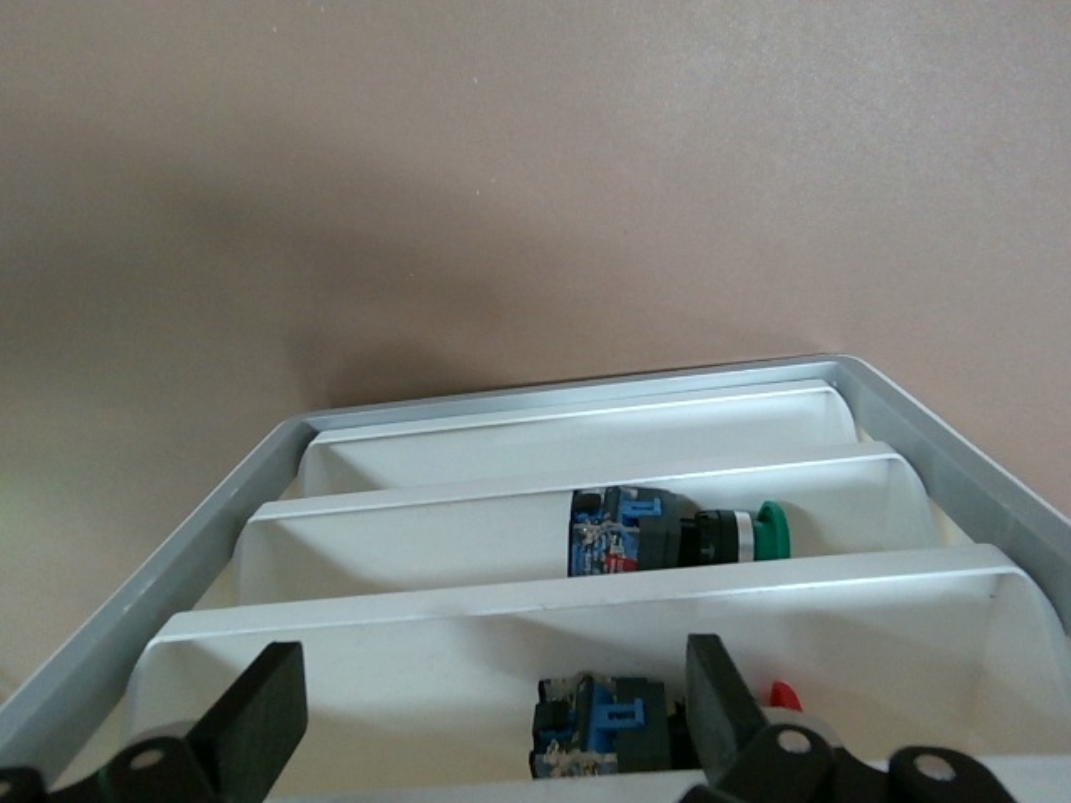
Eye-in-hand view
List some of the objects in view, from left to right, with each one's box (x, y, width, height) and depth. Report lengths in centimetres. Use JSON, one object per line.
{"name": "gray storage rack", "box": [0, 355, 1071, 426], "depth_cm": 16.5}
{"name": "white plastic bin", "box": [127, 545, 944, 250], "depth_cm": 17.8}
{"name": "white plastic bin", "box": [236, 443, 706, 161], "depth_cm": 23.6}
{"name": "white plastic bin", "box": [298, 380, 559, 117], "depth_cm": 29.7}

